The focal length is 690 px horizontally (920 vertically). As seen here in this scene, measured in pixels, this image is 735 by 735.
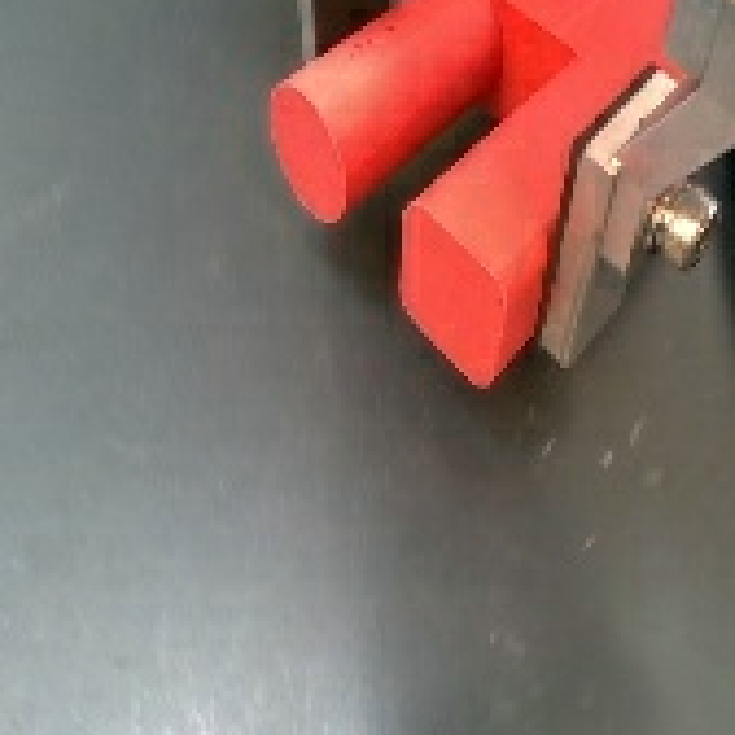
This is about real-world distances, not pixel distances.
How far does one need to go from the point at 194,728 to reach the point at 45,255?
0.300ft

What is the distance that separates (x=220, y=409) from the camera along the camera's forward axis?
0.147 m

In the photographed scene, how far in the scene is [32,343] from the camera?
0.154 m

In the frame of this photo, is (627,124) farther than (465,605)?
No

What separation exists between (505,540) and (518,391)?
2.7 cm

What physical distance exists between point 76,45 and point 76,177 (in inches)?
1.59

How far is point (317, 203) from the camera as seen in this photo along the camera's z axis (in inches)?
6.19

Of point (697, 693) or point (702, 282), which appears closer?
point (697, 693)

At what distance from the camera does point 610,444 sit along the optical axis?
144 millimetres

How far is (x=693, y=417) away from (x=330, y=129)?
92 millimetres

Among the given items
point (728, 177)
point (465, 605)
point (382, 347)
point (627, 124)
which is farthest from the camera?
point (728, 177)

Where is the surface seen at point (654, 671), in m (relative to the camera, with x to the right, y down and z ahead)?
(0.053, 0.042, 0.125)

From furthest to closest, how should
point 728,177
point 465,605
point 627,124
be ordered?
point 728,177 > point 465,605 > point 627,124

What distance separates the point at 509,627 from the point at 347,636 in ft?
0.099

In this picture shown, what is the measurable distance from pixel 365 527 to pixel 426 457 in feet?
0.056

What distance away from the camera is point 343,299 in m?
0.160

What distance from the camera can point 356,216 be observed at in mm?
170

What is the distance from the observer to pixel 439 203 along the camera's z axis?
129 mm

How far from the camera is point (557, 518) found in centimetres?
13.7

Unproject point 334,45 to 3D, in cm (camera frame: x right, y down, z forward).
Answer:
(-0.8, -5.9, 16.6)

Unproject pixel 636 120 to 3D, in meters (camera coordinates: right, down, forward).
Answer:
(0.045, -0.031, 0.110)

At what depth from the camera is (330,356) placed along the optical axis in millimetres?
153

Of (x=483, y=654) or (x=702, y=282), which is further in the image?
(x=702, y=282)
